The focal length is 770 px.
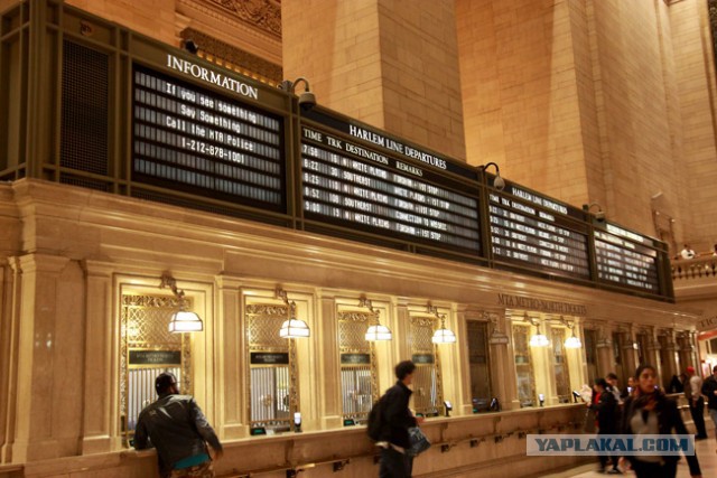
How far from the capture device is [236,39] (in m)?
19.6

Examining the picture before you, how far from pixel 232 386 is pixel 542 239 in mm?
8017

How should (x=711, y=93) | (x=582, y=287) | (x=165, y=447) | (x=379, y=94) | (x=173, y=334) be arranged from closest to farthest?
1. (x=165, y=447)
2. (x=173, y=334)
3. (x=379, y=94)
4. (x=582, y=287)
5. (x=711, y=93)

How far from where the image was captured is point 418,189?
10648mm

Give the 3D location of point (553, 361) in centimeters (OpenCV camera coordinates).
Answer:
(339, 211, 1332)

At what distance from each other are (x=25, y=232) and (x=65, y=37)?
5.68ft

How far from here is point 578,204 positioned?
19.5 meters

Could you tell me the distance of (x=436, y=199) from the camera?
11008 millimetres

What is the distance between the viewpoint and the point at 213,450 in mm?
6309

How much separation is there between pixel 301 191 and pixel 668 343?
1293 centimetres

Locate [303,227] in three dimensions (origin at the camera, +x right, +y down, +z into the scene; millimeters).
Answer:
(-608, -123, 8438)

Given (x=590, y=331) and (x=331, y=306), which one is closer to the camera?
(x=331, y=306)

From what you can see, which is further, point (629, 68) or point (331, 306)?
point (629, 68)

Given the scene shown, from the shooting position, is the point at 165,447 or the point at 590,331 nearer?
the point at 165,447

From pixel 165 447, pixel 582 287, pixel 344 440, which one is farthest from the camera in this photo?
pixel 582 287

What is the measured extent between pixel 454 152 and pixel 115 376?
8.26 metres

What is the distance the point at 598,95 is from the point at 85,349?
1770cm

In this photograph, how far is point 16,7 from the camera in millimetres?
6477

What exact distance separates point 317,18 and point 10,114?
745cm

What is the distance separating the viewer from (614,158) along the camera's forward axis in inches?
809

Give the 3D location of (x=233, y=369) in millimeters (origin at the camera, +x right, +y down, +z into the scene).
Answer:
(-1185, 1243, 7297)

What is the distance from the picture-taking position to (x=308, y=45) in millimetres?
12977

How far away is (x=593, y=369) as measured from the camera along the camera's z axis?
579 inches
